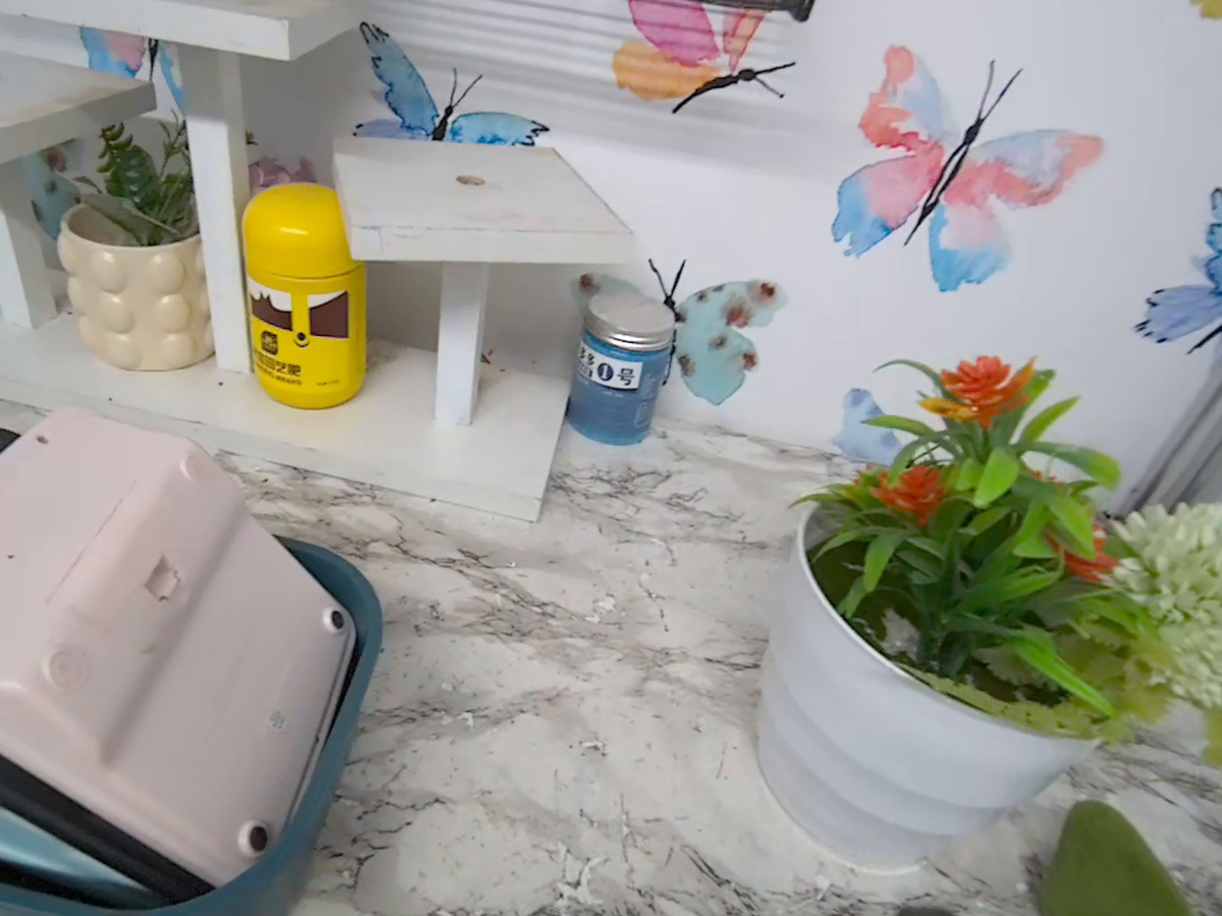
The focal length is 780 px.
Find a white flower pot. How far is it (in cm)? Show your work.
Pixel: (139, 297)
Edge pixels: (69, 295), (204, 277)
Span in pixels = √((204 − 69)² + (295 − 277)²) = 136 px
Actual span ≈ 8.6 cm
Distance = focal length × actual span / span in pixels = 780 × 8.6 / 136 = 49.3 cm
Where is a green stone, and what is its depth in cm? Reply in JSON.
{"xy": [1112, 899], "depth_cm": 31.4}
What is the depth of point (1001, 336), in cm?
53.7
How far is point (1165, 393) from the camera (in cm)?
53.3
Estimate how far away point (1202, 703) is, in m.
0.255
